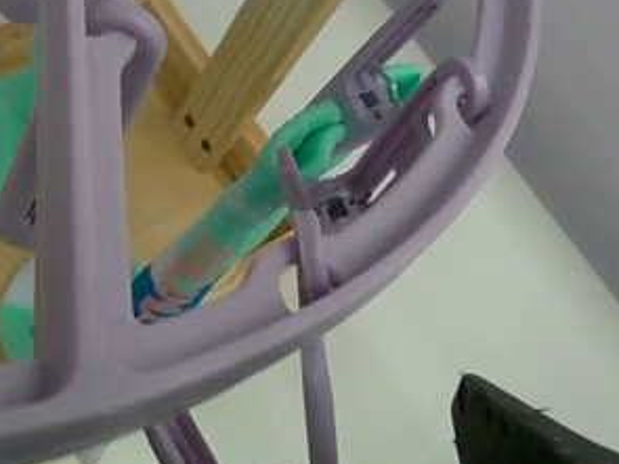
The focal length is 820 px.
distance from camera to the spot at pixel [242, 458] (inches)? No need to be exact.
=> 21
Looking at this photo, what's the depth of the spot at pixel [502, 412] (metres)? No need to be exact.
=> 0.13
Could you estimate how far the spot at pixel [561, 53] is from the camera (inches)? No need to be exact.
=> 30
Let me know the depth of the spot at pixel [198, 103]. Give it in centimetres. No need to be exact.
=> 59
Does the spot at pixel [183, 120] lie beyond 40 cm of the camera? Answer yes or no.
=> Yes.
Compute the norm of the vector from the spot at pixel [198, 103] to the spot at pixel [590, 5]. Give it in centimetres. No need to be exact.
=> 36
